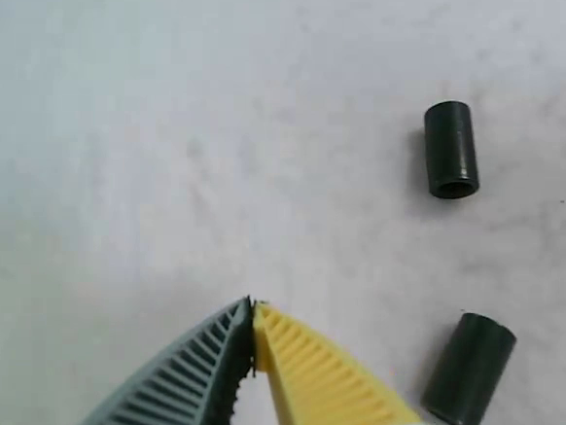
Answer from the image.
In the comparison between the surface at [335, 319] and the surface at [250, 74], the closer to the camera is the surface at [335, 319].
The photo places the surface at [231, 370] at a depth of 10.2 centimeters.
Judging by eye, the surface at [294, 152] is 18.3 centimeters from the camera.
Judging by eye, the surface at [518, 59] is 19.5 centimeters from the camera.
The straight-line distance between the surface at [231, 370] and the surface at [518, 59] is 18.1 centimeters.
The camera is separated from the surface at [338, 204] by 17.3 centimeters.
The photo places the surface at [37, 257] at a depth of 17.0 centimeters.
